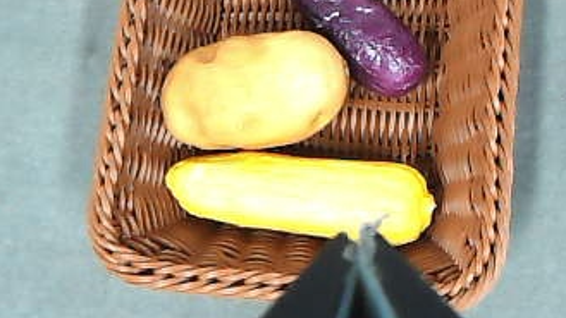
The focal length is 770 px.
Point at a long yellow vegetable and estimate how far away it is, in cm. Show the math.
Pixel: (317, 196)
Endpoints: (165, 181), (434, 206)
Apparent span = √((434 − 165)² + (206 − 181)²) = 270 px
Real span ≈ 13.4 cm
Depth = focal length × real span / apparent span = 770 × 13.4 / 270 = 38.2 cm
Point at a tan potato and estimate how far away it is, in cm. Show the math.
Pixel: (269, 88)
Endpoints: (161, 102), (348, 81)
Apparent span = √((348 − 161)² + (102 − 81)²) = 188 px
Real span ≈ 9.1 cm
Depth = focal length × real span / apparent span = 770 × 9.1 / 188 = 37.3 cm
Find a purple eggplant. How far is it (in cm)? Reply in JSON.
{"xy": [382, 50], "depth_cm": 38.5}
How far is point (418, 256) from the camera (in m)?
0.386
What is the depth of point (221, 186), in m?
0.377
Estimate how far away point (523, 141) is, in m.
0.428
